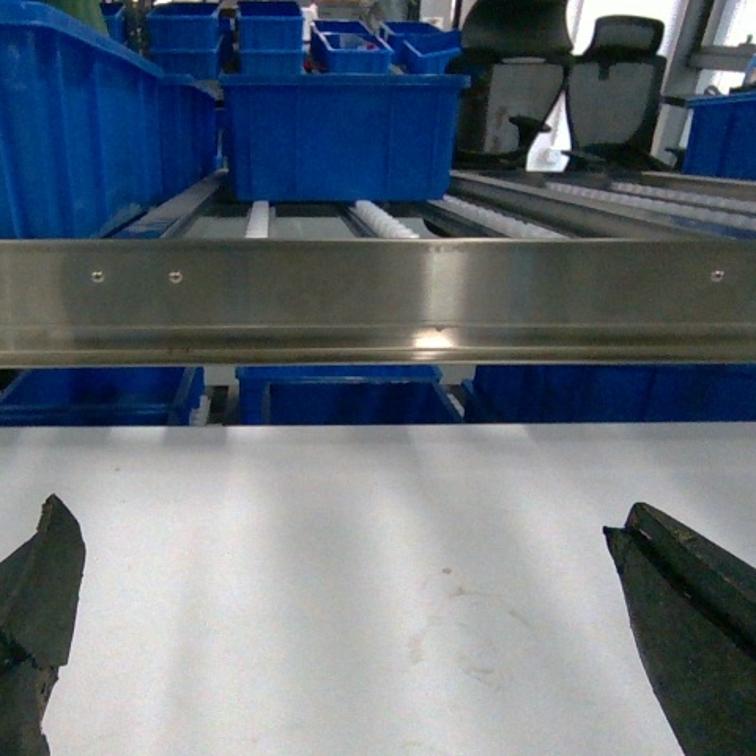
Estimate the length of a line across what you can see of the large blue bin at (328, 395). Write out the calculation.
Actual span ≈ 40.3 cm
Endpoints: (240, 395), (446, 395)
Apparent span = 446 - 240 = 206 px
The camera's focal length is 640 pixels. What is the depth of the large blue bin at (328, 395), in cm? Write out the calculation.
Distance from the camera = focal length * actual span / apparent span = 640 * 40.3 / 206 = 125.2 cm
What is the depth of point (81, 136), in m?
0.517
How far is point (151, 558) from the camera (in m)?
0.440
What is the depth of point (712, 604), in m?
0.080
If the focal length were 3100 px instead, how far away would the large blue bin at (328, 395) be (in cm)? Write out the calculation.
Distance from the camera = focal length * actual span / apparent span = 3100 * 40.3 / 206 = 606.5 cm
